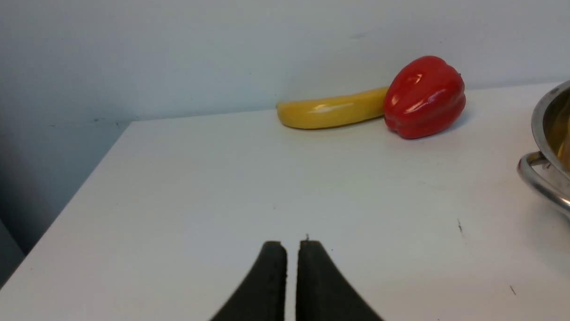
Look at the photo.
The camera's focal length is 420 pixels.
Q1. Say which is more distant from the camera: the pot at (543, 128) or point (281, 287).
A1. the pot at (543, 128)

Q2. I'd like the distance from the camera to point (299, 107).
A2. about 49.5 cm

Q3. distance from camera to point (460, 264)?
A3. about 29.9 cm

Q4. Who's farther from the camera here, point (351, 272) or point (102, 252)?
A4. point (102, 252)

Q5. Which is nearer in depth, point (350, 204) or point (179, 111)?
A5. point (350, 204)

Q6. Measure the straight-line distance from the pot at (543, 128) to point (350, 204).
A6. about 15.9 cm

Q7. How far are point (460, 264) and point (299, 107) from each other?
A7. about 26.1 cm

